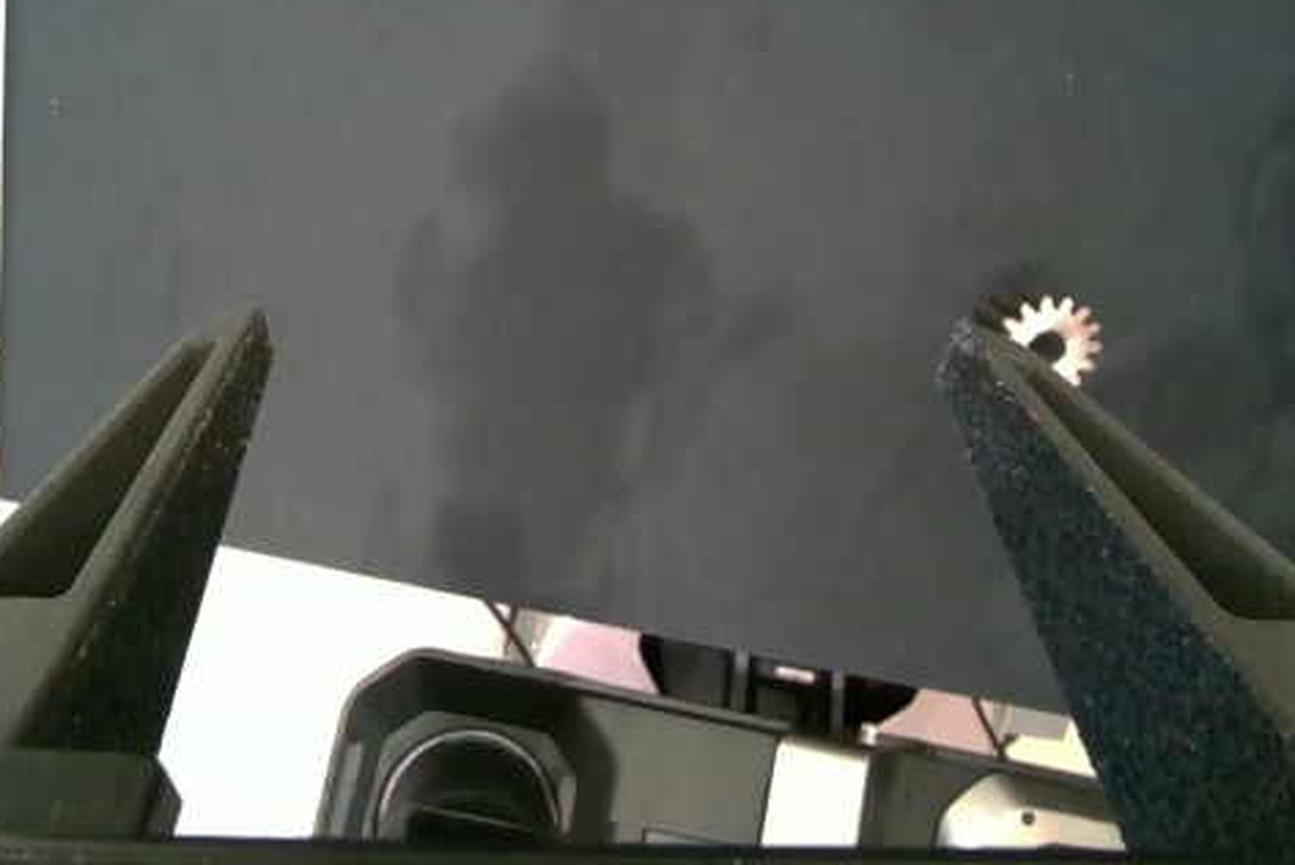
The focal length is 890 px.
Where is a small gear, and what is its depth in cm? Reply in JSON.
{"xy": [1054, 328], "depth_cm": 34.4}
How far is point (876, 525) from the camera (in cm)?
39.6
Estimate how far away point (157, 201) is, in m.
0.369
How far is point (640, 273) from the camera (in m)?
0.369
